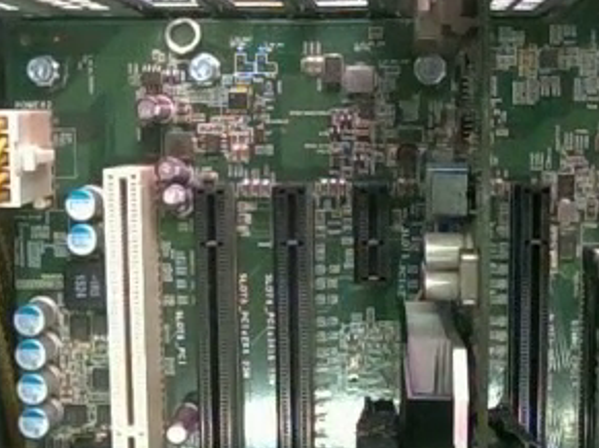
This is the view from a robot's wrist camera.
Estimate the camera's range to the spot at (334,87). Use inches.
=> About 8.3 in.
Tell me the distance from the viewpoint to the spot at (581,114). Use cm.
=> Maybe 20.4 cm.
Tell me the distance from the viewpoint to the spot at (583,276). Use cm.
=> 20.8 cm, roughly.
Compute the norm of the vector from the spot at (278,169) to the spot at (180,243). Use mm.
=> Around 32 mm.
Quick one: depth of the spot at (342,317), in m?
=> The spot at (342,317) sits about 0.217 m away.
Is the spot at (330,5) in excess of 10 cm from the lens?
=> Yes.
